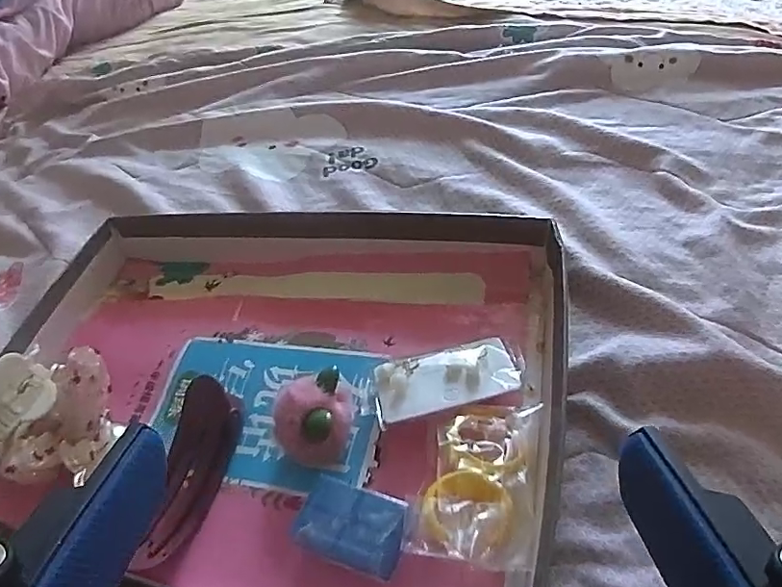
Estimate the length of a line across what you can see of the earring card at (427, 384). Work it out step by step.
Physical span ~ 6.5 cm
Edge pixels: (377, 396), (515, 364)
Apparent span = sqrt((515 - 377)**2 + (396 - 364)**2) = 142 px
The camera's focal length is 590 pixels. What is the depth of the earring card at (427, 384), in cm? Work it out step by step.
Depth = focal length * physical span / apparent span = 590 * 6.5 / 142 = 27.0 cm
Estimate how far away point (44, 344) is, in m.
0.32
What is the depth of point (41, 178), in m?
0.54
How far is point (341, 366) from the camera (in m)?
0.30
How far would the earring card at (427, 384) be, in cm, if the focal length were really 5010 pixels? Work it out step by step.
Depth = focal length * physical span / apparent span = 5010 * 6.5 / 142 = 229.3 cm
